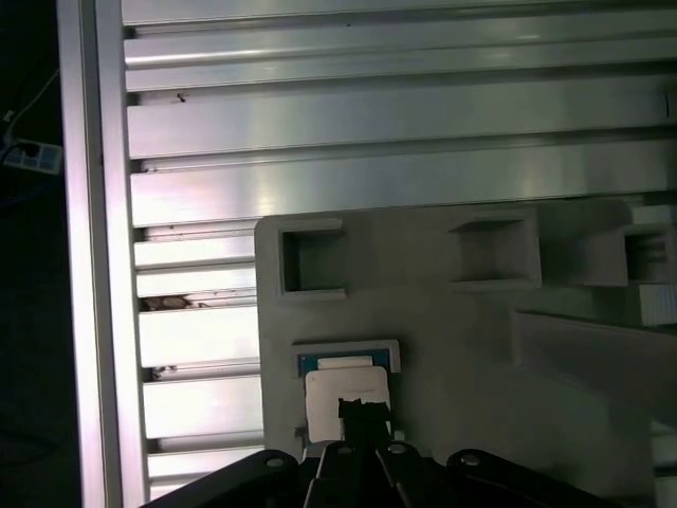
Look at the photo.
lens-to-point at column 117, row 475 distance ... 23.3cm.
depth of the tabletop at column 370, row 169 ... 24.2cm.
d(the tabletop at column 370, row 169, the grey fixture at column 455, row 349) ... 11.3cm.
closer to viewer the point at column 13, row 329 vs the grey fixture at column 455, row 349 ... The grey fixture at column 455, row 349.
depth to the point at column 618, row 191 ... 24.6cm.
